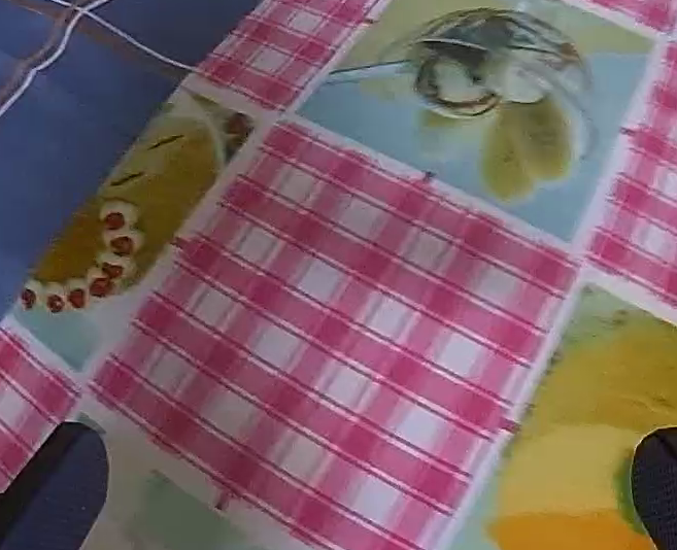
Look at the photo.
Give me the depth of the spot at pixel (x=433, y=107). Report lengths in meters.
~0.235 m.

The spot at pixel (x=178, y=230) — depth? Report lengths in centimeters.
~22.3 cm.

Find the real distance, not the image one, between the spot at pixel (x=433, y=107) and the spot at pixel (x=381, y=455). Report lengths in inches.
~5.1 in.

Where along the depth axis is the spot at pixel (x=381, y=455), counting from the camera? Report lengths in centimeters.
~18.7 cm.

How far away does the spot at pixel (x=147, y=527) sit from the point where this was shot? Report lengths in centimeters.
~18.3 cm.

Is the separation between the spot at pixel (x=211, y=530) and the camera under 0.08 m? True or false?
False.

